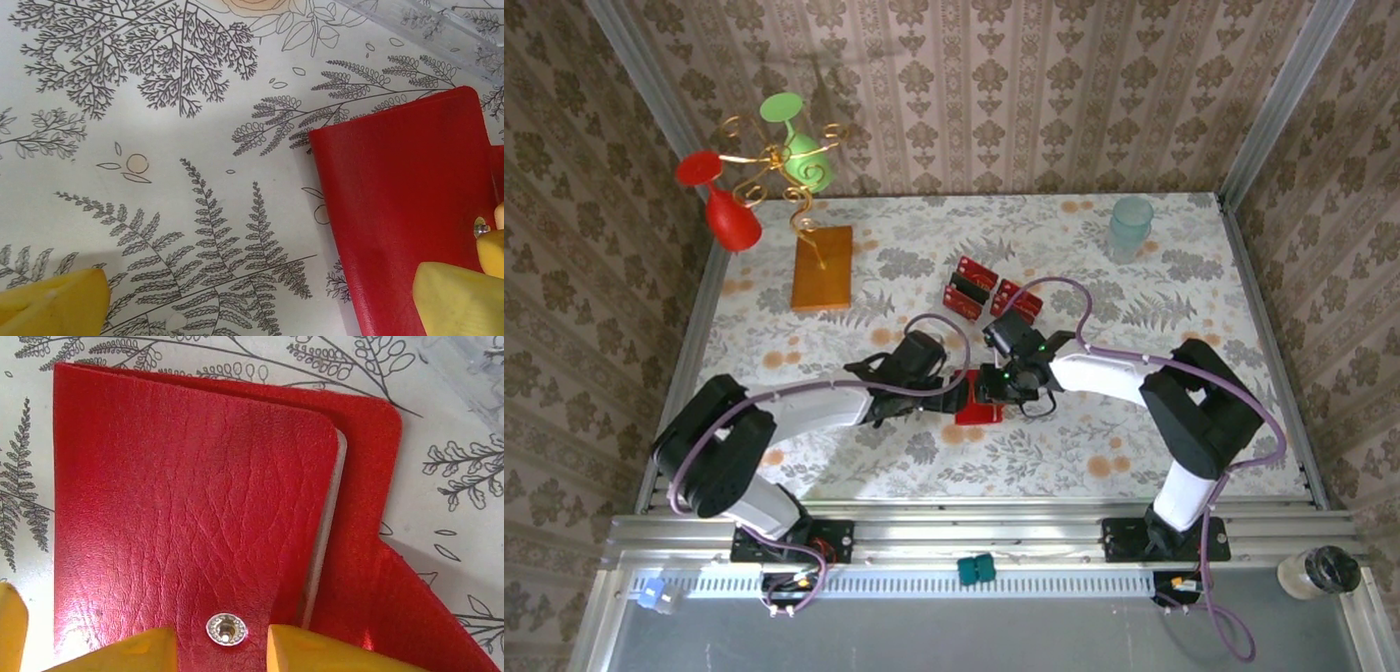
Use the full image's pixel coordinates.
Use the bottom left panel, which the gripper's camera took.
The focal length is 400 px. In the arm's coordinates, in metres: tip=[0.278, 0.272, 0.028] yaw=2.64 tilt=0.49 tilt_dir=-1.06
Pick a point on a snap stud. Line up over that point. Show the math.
Snap stud: at (226, 628)
Where the gripper would land: (227, 639)
Error right in the picture: about 0.000 m
Error up in the picture: about 0.004 m
Picture right, in the arm's axes = (cos(yaw), sin(yaw)) = (cos(2.64), sin(2.64)) = (-0.877, 0.481)
Picture up, in the arm's axes = (-sin(yaw), cos(yaw)) = (-0.481, -0.877)
Move = error right * picture right + error up * picture up = 0.000 * (-0.877, 0.481) + 0.004 * (-0.481, -0.877) = (-0.002, -0.004) m
Goal = tip + move = (0.278, 0.272) + (-0.002, -0.004) = (0.276, 0.268) m
Distance to move = sqrt((-0.002)^2 + (-0.004)^2) = 0.004 m
Already lined up (within 0.02 m)? 0.004 < 0.02, so yes
